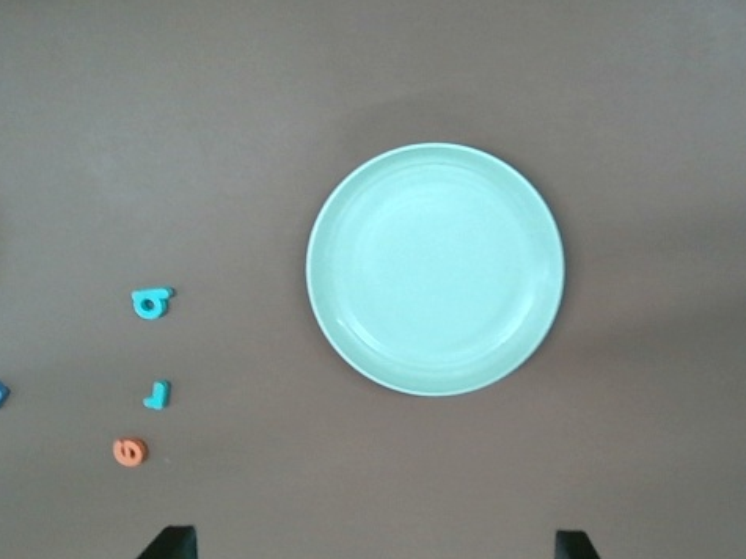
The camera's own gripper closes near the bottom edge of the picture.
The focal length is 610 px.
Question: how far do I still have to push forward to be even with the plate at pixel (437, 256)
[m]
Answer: 0.336 m

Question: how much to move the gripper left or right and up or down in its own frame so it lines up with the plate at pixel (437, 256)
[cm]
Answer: Right: 2.6 cm, up: 7.4 cm

